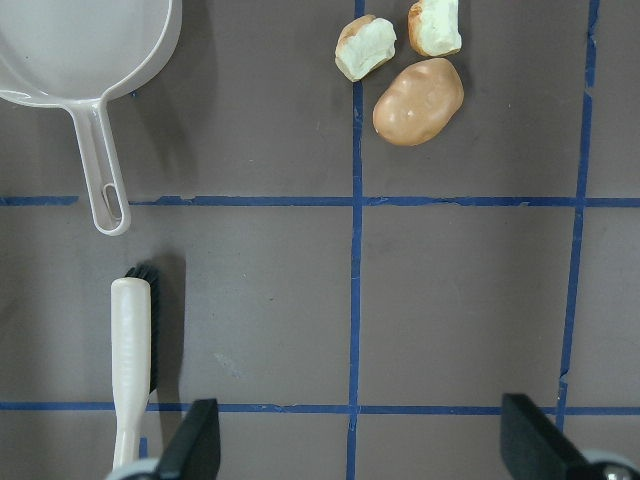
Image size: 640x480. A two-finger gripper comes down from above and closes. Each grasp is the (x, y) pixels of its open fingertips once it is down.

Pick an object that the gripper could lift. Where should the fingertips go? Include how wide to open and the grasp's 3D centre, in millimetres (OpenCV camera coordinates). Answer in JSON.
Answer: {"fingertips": [[382, 76], [451, 132]], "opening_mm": 87, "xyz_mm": [94, -133, 457]}

